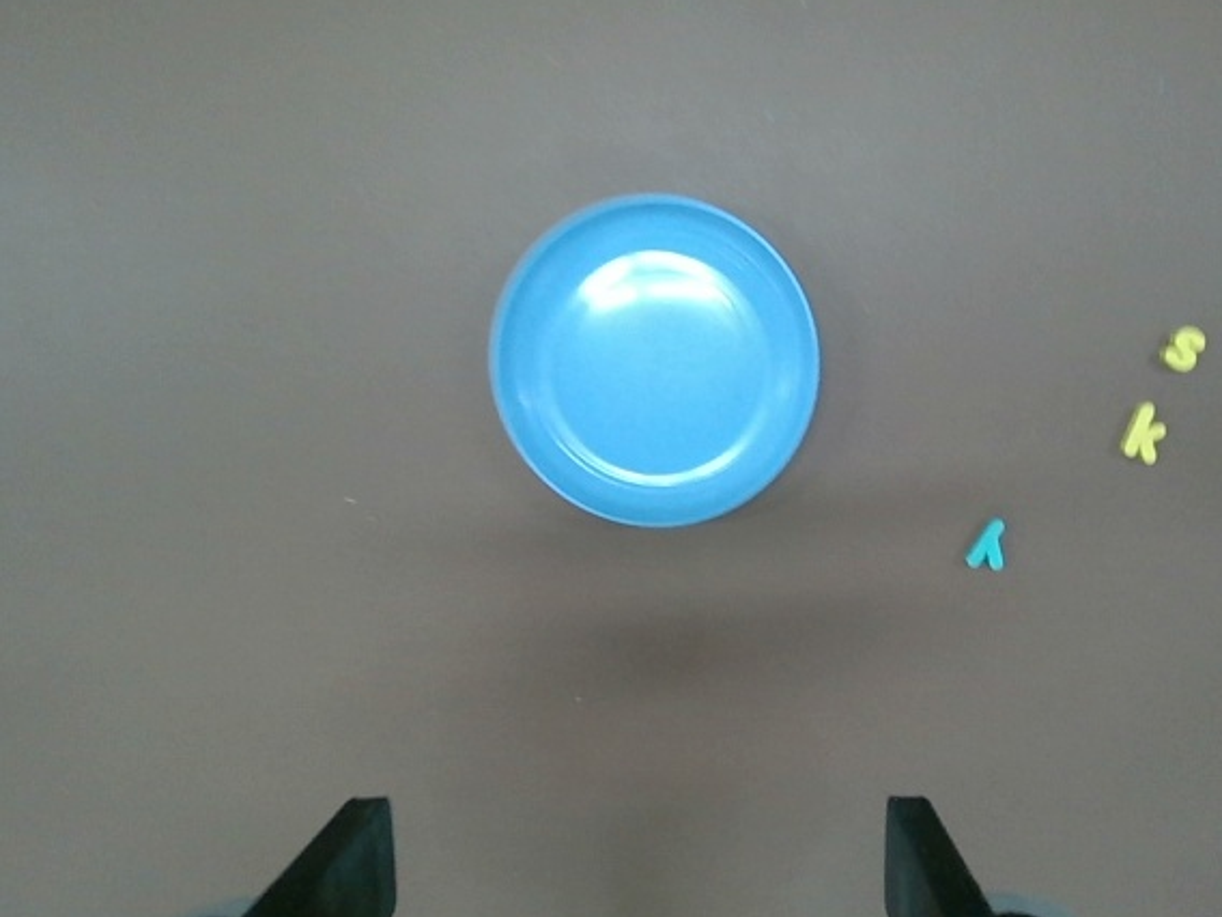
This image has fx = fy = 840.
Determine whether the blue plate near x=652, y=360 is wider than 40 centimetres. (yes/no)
No
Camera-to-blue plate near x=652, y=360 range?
52.1 centimetres
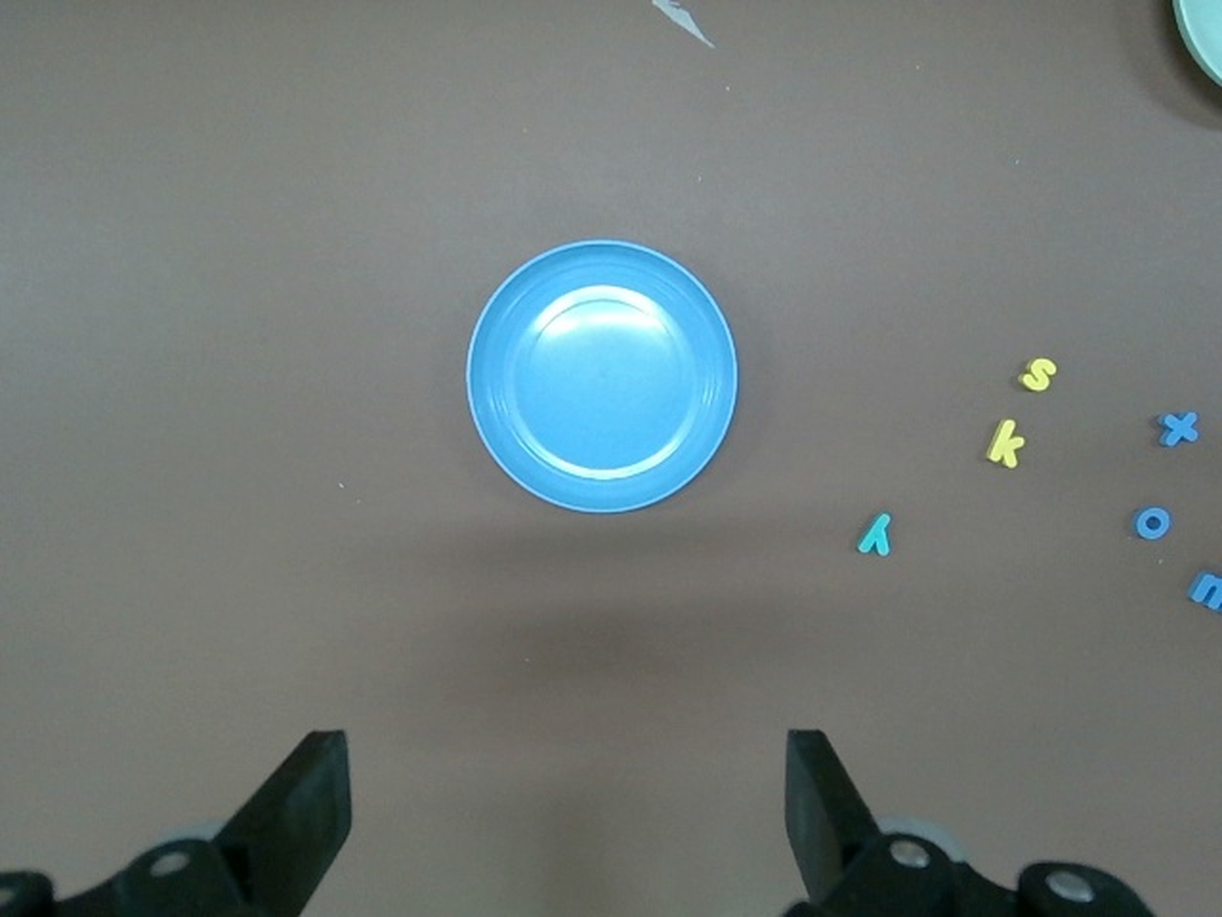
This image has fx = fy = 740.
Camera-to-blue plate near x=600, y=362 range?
55.7 centimetres
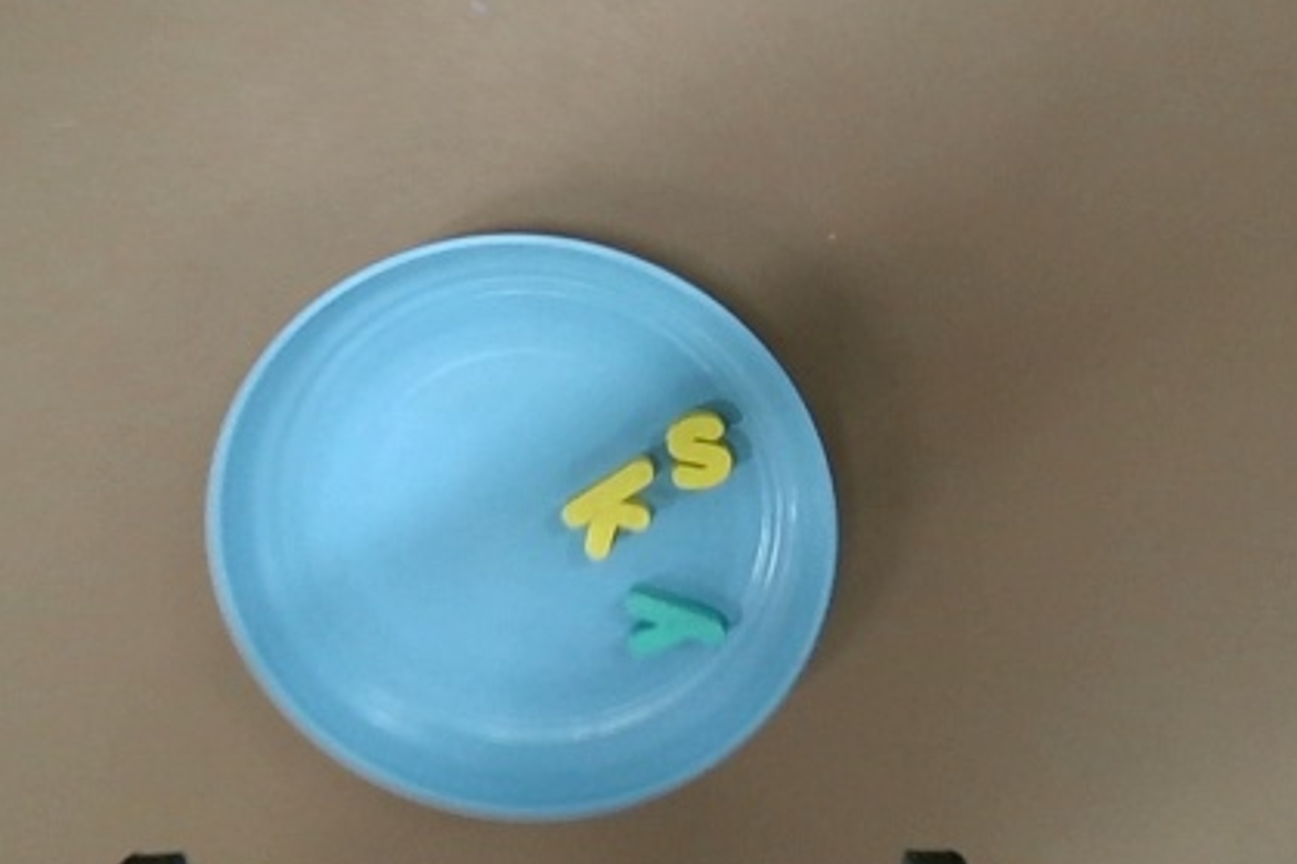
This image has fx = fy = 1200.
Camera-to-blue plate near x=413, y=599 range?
40.5 centimetres
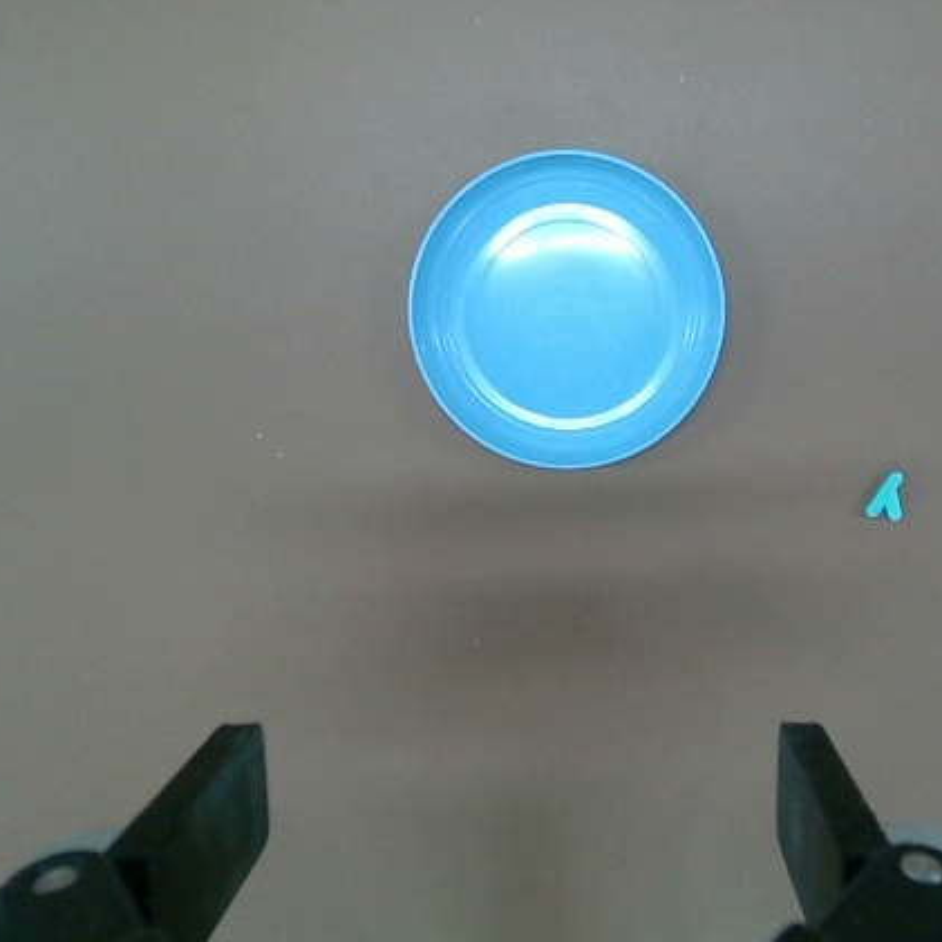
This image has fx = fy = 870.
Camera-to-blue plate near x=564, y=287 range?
55.7 centimetres
